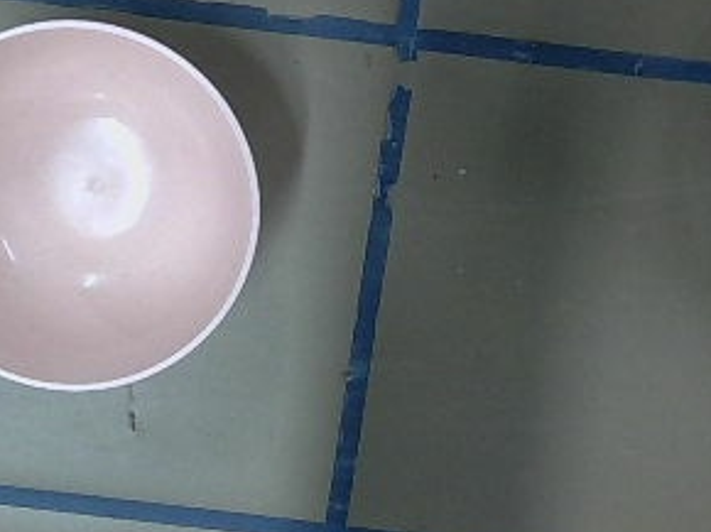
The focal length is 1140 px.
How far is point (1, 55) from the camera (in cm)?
44.6
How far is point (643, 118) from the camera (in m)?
0.504
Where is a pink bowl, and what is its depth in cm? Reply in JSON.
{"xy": [69, 187], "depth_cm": 50.4}
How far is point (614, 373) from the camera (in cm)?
52.3
